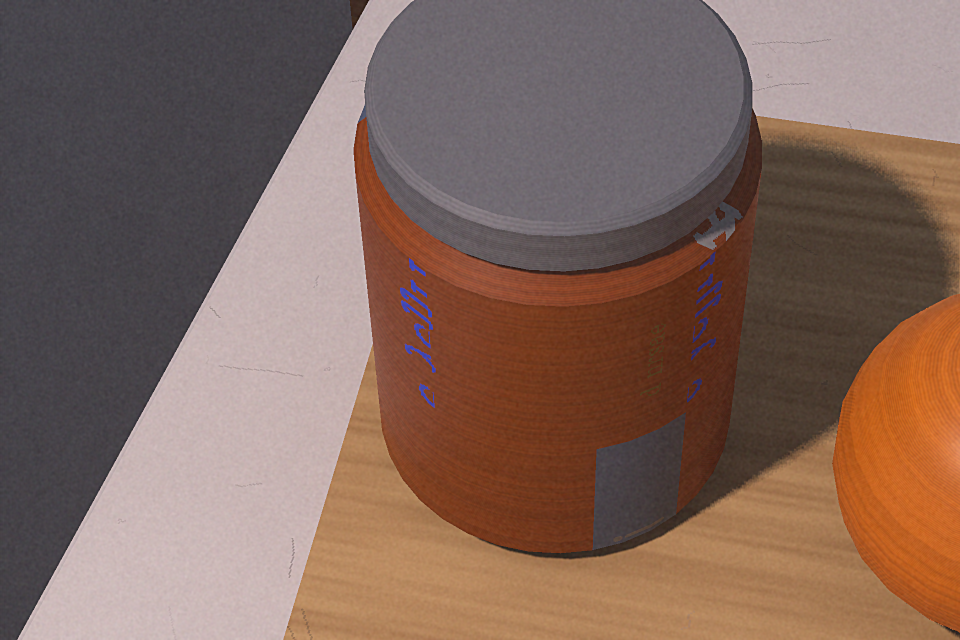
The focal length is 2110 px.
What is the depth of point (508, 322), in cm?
43.2
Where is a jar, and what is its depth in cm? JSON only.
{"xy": [557, 258], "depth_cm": 41.8}
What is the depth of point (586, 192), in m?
0.417
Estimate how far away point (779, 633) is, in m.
0.493
